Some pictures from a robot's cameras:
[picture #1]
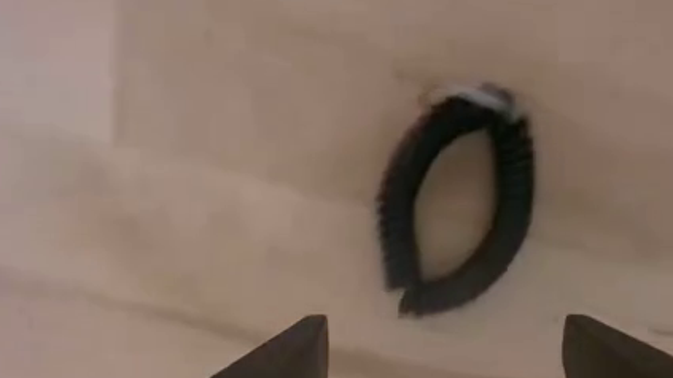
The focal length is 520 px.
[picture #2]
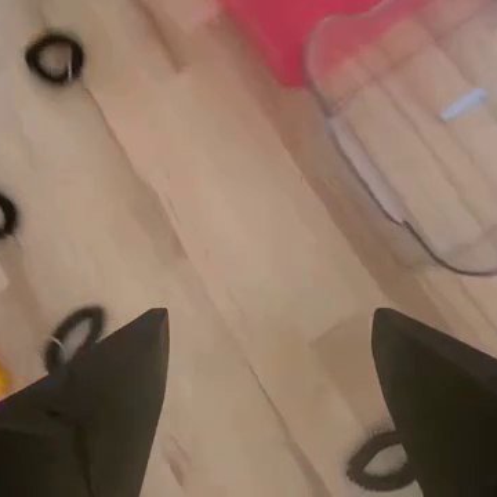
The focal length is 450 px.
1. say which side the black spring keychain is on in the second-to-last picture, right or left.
Right
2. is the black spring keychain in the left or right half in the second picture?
Left
